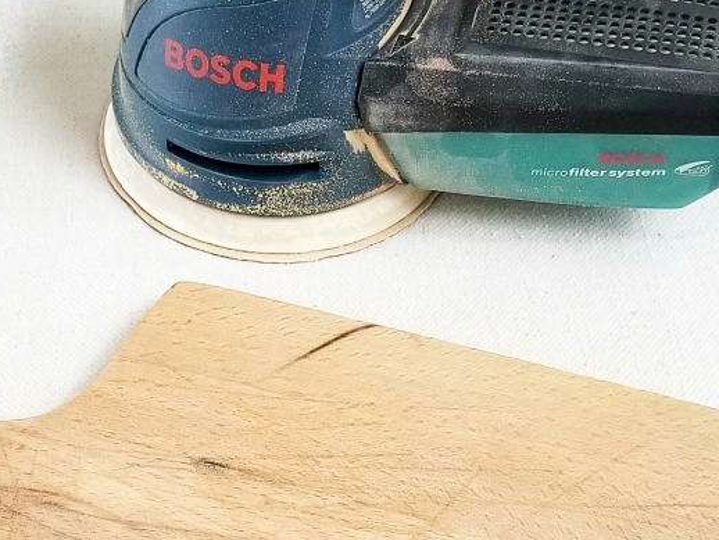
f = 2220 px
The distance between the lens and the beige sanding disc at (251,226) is 808 mm.
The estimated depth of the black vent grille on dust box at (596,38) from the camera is 760 mm.
